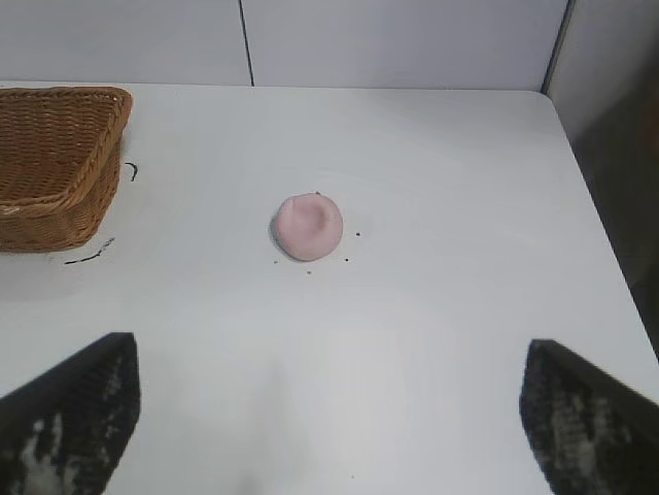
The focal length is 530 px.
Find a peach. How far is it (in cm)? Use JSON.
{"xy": [306, 226], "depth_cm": 50.0}
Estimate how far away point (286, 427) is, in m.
0.367
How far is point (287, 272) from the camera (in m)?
0.473
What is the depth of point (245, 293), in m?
0.456
